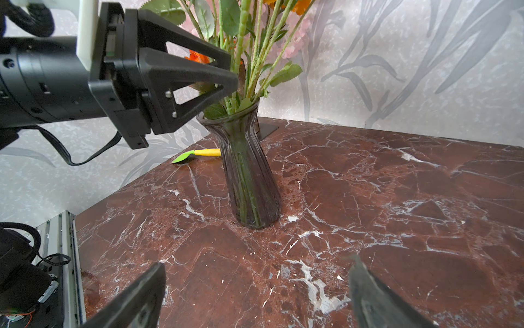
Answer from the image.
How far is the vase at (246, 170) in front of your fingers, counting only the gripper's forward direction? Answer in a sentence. Measured along the approach axis, the fingertips are short of the vase at (246, 170) by 196 millimetres.
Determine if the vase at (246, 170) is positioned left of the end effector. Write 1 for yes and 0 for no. 1
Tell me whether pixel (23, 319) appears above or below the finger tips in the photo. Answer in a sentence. Pixel (23, 319) appears below the finger tips in the photo.
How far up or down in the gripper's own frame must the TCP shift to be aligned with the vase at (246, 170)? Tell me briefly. Shift 50 millimetres down.
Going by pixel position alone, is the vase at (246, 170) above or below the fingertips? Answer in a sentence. In the frame, the vase at (246, 170) is above the fingertips.
